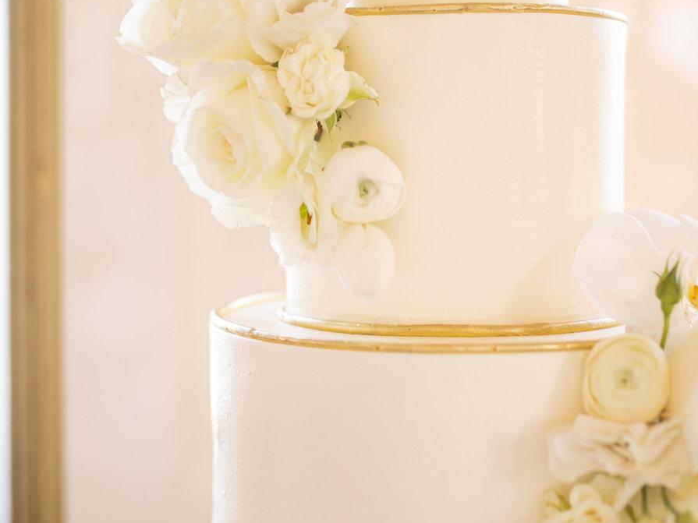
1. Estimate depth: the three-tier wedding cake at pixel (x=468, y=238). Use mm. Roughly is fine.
871
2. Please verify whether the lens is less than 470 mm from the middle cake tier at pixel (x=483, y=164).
Nope
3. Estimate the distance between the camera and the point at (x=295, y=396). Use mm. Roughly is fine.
862
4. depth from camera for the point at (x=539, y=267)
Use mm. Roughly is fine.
881
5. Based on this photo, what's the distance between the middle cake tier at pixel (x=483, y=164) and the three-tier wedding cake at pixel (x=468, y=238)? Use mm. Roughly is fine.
39
